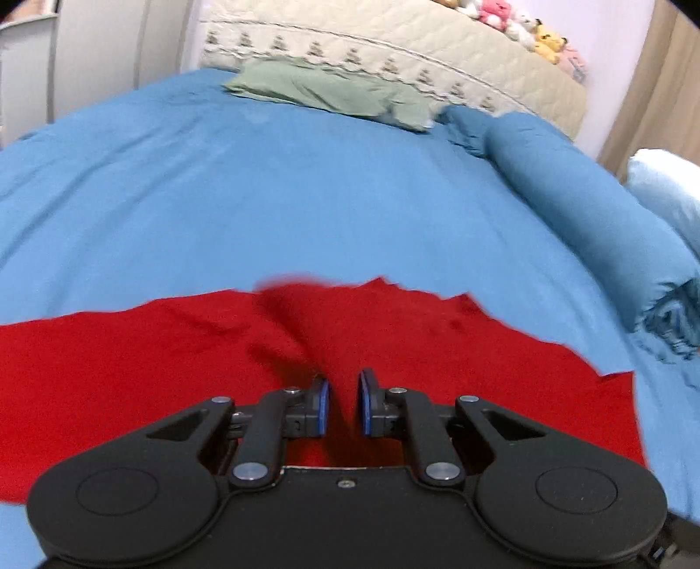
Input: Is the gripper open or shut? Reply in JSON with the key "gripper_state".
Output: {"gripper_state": "open"}
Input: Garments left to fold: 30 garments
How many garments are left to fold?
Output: There are 30 garments left to fold.
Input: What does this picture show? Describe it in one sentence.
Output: A black gripper is over a bed with a blue sheet, where a piece of red cloth is spread out in front of a cream quilted headboard with soft toys along its top.
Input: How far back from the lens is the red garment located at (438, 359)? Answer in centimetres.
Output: 26.2 cm
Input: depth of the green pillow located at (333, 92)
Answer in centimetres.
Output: 84.2 cm
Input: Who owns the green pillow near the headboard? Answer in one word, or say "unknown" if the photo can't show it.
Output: Unknown
